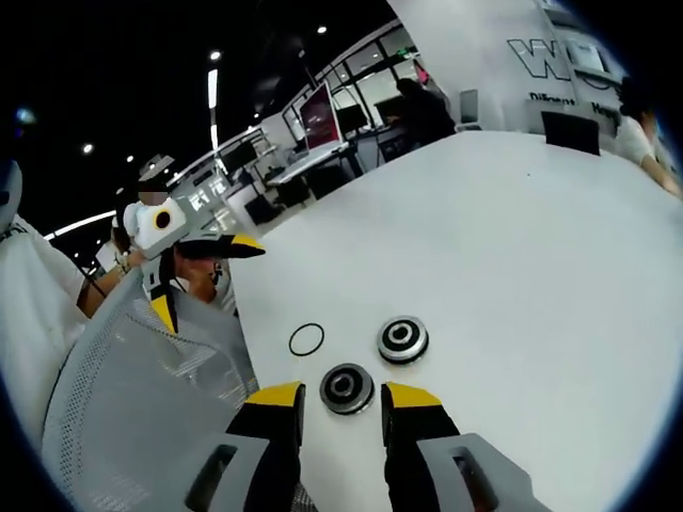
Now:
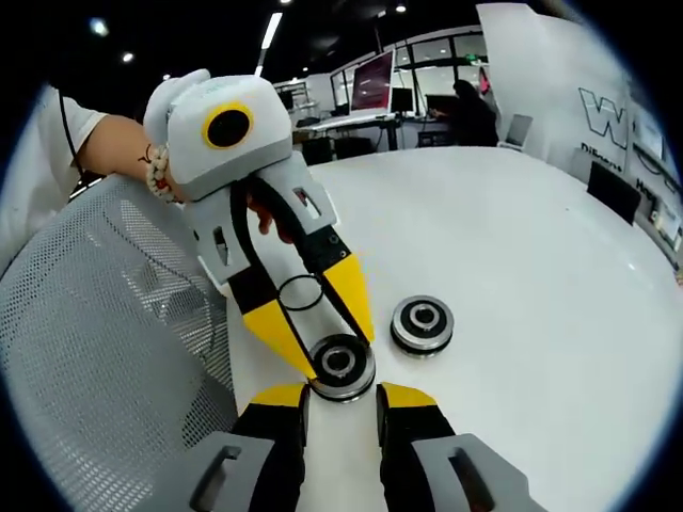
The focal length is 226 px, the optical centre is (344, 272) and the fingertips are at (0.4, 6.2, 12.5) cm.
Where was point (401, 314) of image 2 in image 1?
[383, 336]
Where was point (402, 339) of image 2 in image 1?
[388, 356]
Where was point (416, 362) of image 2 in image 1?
[407, 369]
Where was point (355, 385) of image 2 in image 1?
[358, 400]
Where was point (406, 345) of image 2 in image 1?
[392, 359]
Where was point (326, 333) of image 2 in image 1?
[330, 366]
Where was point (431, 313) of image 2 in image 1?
[405, 329]
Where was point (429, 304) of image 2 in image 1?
[403, 322]
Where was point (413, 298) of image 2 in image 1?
[390, 320]
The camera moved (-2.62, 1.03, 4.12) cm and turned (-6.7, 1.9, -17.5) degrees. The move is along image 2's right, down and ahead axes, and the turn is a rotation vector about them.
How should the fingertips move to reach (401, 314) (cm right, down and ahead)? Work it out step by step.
Match in image 1: (383, 336)
Lens distortion: small
Corrected for the turn = (383, 336) rotated by (6.7, -1.9, 17.5) degrees = (358, 316)
Parallax in x = 358 - 401 = -43 px
Pixels from centre = 358 - 344 = 14 px
Depth = (focal length × move right - pixels from centre × move ahead) / parallax = (226 × (-2.62) - 14 × 4.12) / (-43) = (-592.12 - 57.68) / (-43) = -649.8 / (-43) = 15.1 cm
Right of the camera ≈ 4.0 cm
Down from the camera ≈ 2.9 cm
Offset = (right, down, depth) - fingertips = (4.0, 2.9, 15.1) - (0.4, 6.2, 12.5) = (3.6, -3.3, 2.6) cm
Would closing now pinch that exact spot? no
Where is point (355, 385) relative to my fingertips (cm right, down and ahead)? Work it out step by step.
Match in image 1: (358, 400)
Lens distortion: too large to triangulate
Estimated depth ≈ 11.3 cm
Right of the camera ≈ 0.7 cm
Down from the camera ≈ 6.2 cm
Offset = (right, down, depth) - fingertips = (0.7, 6.2, 11.3) - (0.4, 6.2, 12.5) = (0.3, 0.0, -1.2) cm
Would closing now pinch that exact spot? yes
